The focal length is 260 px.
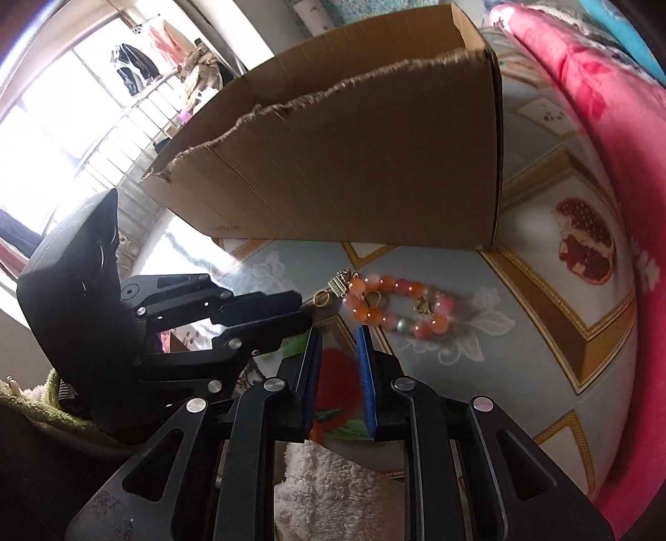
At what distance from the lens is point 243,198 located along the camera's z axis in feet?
0.537

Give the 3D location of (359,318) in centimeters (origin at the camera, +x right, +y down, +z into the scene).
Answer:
(1.1, 2.7, 15.4)

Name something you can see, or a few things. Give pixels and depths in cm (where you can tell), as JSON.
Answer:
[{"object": "white fluffy cloth", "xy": [329, 491], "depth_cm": 11.3}, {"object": "box", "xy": [354, 167], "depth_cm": 11.1}, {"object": "pink blanket", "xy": [604, 104]}]

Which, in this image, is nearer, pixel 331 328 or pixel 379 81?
pixel 379 81

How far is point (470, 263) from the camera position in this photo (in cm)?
14.2

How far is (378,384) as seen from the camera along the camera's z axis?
0.265ft

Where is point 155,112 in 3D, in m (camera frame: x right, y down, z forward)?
(-1.874, -1.635, 1.686)

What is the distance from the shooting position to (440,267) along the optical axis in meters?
0.150

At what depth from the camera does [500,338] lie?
11.6 cm

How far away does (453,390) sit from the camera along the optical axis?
0.116 m

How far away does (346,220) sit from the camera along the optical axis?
15.8cm

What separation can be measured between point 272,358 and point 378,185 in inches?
5.31

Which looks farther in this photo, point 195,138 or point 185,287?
point 195,138

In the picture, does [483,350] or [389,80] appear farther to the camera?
[483,350]

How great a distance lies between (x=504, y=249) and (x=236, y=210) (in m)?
0.191

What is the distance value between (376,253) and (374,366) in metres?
0.100

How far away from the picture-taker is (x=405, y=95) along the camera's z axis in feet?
0.226

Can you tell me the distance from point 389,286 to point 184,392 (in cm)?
13.0
